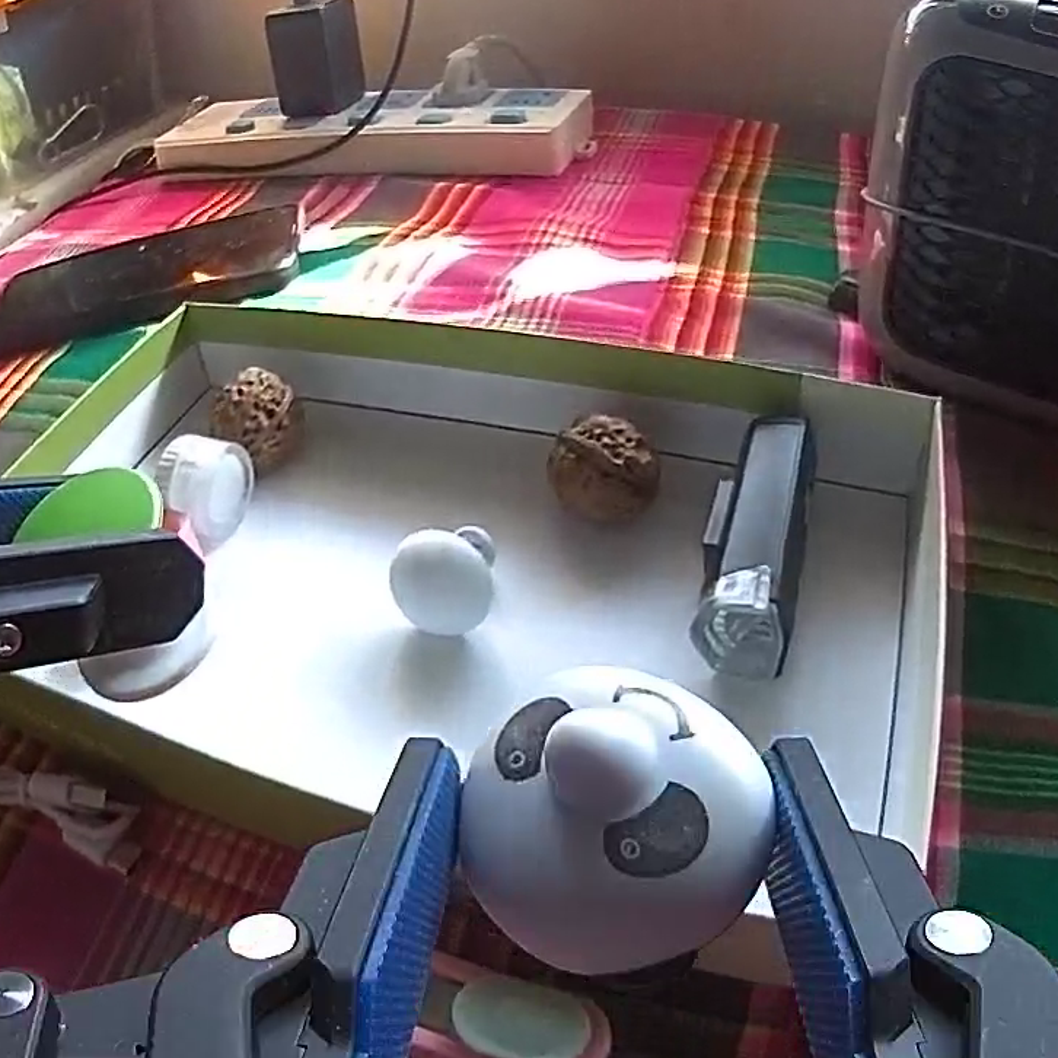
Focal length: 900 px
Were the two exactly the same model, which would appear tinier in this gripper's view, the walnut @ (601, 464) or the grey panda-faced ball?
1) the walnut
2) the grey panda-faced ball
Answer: 1
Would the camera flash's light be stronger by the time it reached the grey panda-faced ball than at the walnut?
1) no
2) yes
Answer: 2
